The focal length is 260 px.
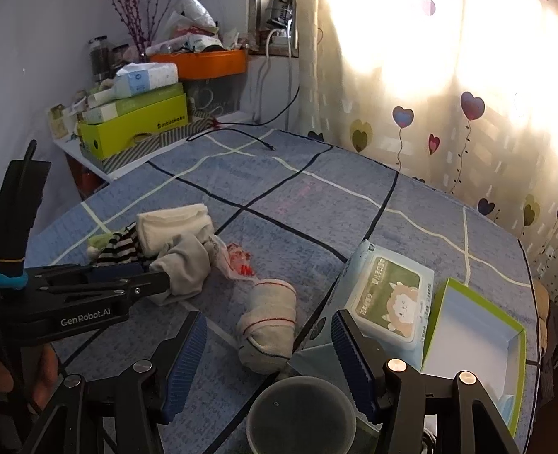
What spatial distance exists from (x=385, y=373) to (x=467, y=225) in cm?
46.1

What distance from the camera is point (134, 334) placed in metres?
0.206

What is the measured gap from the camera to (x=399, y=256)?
23.7 cm

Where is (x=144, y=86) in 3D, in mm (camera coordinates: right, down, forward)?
(-304, -333, 467)

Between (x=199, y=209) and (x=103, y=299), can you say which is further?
(x=199, y=209)

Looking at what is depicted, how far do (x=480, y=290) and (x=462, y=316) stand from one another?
2.90 inches

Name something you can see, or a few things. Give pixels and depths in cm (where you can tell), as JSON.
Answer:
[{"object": "lime-green box", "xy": [136, 131], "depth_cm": 51.7}, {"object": "low white shelf", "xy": [73, 152], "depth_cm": 57.4}, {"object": "orange tub", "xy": [202, 63], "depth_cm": 54.1}, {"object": "blue cloth", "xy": [293, 200], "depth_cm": 38.7}, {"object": "plain white wall", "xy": [20, 71]}, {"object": "pale curtain", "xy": [455, 104], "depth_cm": 42.7}]

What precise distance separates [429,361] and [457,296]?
94 millimetres

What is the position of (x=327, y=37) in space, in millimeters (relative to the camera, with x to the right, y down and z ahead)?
(114, -434, 458)

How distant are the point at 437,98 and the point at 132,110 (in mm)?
688

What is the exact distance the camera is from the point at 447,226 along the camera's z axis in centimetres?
38.0

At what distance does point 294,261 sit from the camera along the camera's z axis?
0.973 ft

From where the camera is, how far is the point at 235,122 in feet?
2.260

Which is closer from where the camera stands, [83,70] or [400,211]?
[400,211]

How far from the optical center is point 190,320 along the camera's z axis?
100 millimetres

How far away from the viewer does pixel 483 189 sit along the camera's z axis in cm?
44.6

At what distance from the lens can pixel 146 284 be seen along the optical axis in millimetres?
173

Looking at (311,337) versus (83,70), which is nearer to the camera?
(311,337)
